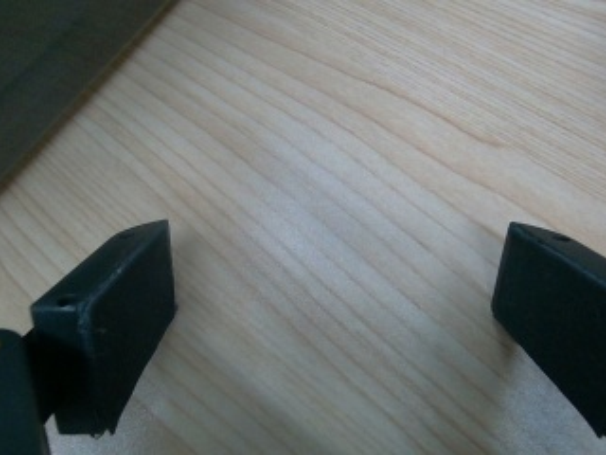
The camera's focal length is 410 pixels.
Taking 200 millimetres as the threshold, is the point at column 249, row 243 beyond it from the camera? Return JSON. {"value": false}
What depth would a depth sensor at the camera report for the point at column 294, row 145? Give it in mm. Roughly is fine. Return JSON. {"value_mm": 125}
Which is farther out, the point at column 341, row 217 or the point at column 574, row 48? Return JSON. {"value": "point at column 574, row 48"}
